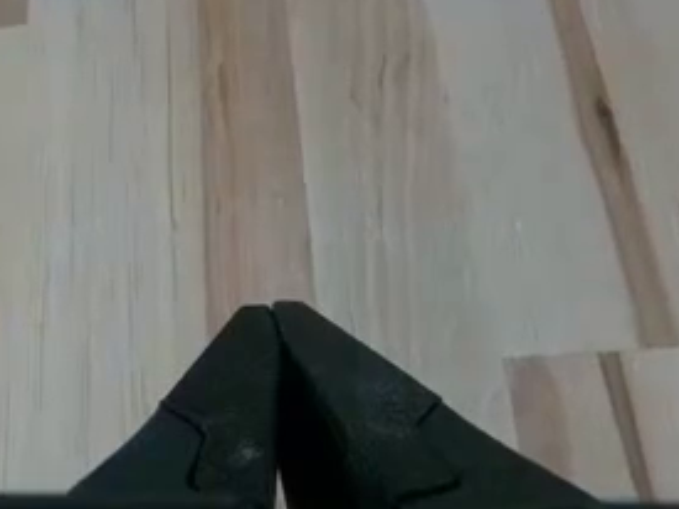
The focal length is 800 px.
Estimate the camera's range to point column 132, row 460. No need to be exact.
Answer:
Maybe 63 mm.
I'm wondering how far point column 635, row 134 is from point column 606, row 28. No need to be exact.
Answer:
Best guess: 37 mm.
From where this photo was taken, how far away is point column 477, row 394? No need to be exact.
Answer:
Estimated at 209 mm.
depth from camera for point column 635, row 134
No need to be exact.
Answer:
Close to 237 mm.
